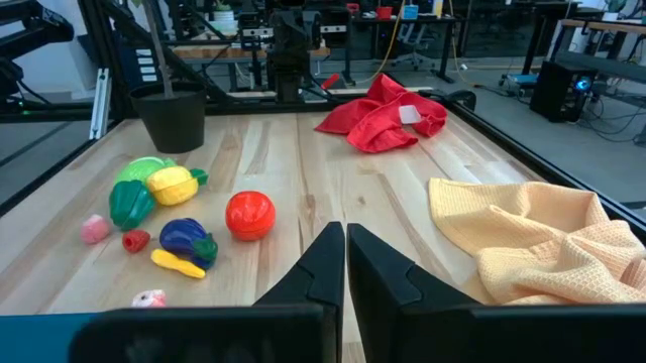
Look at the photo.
Told to pick the object farther left in the photo, which should the robot choose: the dark green pepper at (131, 196) or the red ball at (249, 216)? -> The dark green pepper
Would it be false to say the red ball is to the right of the dark green pepper at (131, 196) from the camera's view? -> No
